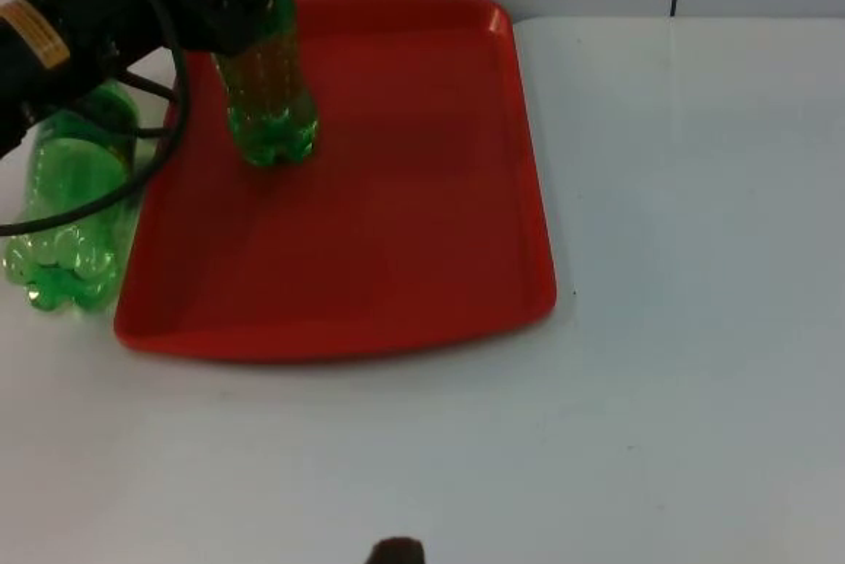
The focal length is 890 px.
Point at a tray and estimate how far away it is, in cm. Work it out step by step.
Position in the image: (392, 198)
Opposite edges: (143, 204), (530, 140)
Span in the image = sqrt((530 - 143)^2 + (204 - 140)^2) = 392 px
True span ≈ 25.9 cm
Depth = focal length * true span / span in the image = 890 * 25.9 / 392 = 58.8 cm
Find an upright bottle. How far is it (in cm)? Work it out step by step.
Position in the image: (265, 89)
Opposite edges: (225, 84), (301, 69)
Span in the image = sqrt((301 - 225)^2 + (84 - 69)^2) = 77 px
True span ≈ 4.9 cm
Depth = focal length * true span / span in the image = 890 * 4.9 / 77 = 56.6 cm
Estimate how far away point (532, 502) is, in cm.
43.8
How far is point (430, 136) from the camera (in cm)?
62.8
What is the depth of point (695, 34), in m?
0.703
